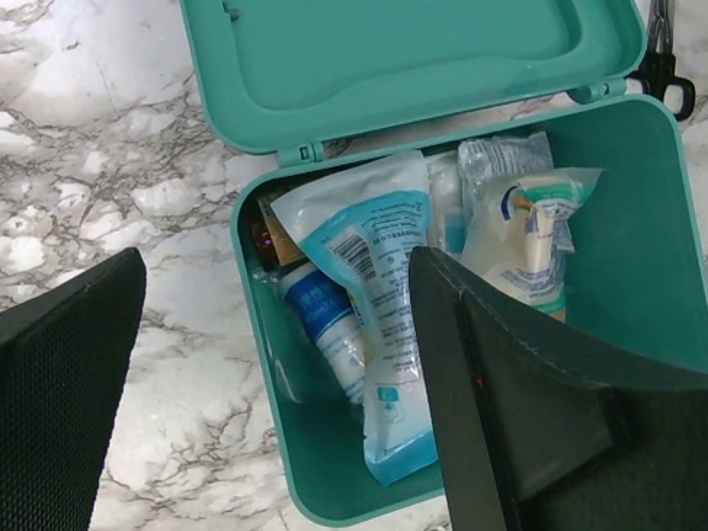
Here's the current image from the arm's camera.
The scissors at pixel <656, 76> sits 37.2 cm from the gripper's fingertips.
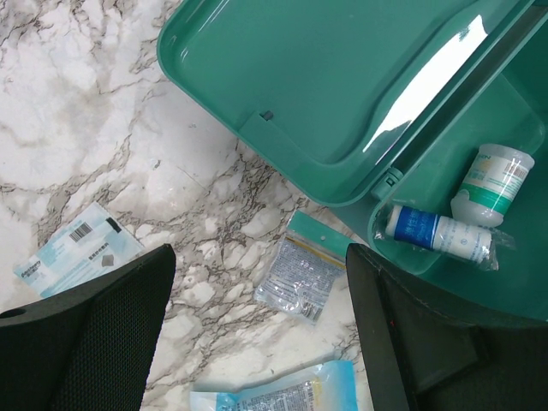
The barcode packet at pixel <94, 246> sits 22.1 cm from the gripper's fingertips.
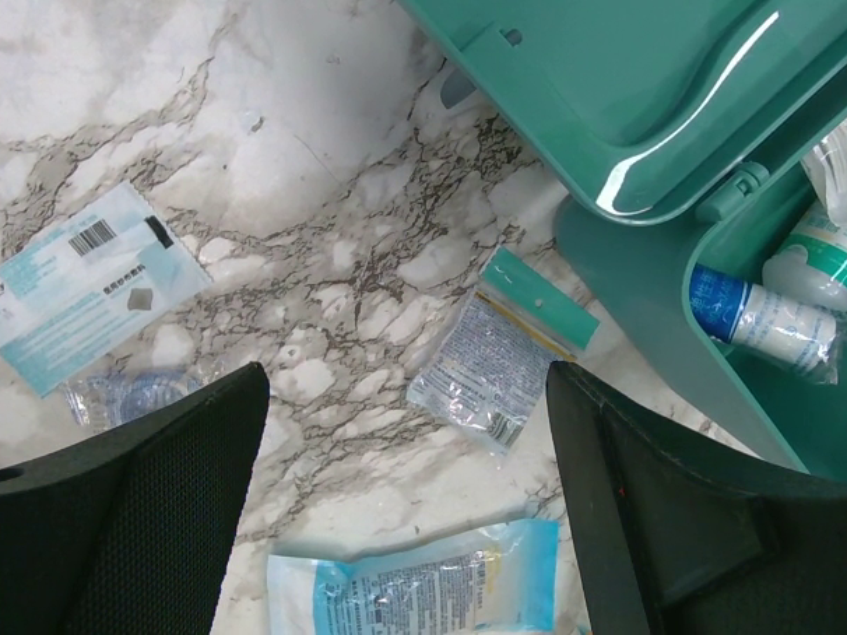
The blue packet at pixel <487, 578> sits 22.9 cm from the gripper's fingertips.
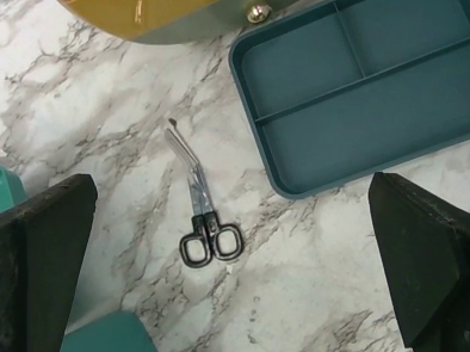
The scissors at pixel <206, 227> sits 30.9 cm from the gripper's fingertips.
